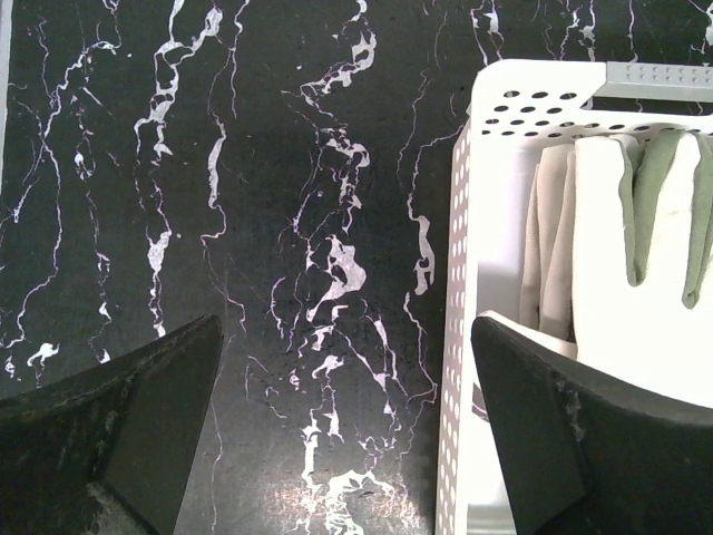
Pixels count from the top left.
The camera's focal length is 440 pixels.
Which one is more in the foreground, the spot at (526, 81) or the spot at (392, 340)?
spot at (526, 81)

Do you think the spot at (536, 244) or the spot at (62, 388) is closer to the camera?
spot at (62, 388)

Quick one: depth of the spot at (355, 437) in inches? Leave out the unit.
11.2

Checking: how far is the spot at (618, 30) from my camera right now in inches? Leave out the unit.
11.7

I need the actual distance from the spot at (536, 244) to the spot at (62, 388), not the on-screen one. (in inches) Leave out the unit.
10.1

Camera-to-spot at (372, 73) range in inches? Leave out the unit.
11.7

